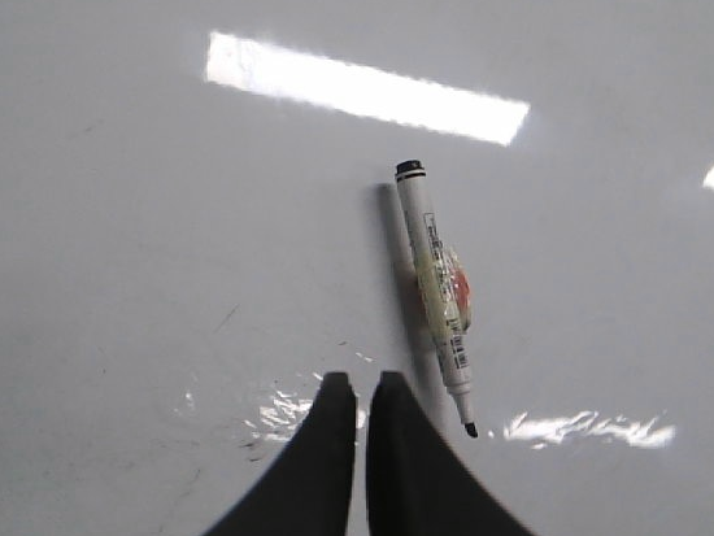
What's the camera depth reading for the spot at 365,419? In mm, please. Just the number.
98
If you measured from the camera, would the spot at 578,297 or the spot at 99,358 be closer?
spot at 99,358
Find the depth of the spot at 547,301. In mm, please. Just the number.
360
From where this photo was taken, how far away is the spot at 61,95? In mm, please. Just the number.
275
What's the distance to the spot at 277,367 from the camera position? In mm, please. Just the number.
297
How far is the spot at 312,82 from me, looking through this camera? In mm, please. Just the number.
321
